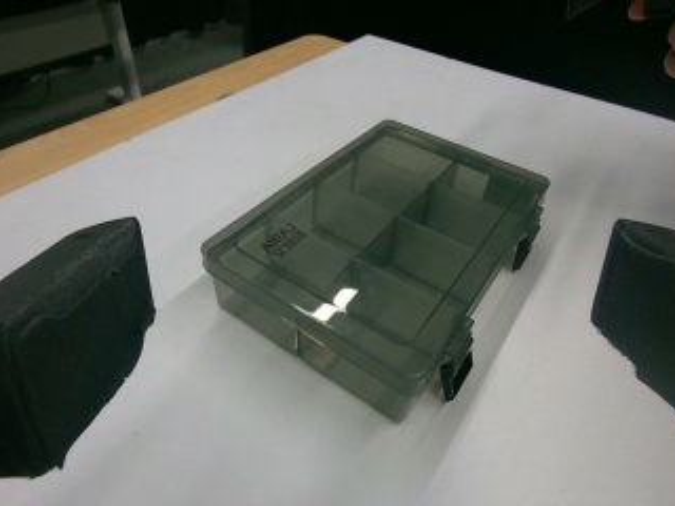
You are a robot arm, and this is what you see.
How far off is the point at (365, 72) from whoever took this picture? 54.8 centimeters
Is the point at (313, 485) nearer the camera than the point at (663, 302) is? no
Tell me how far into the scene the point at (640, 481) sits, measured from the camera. 21.1 centimeters
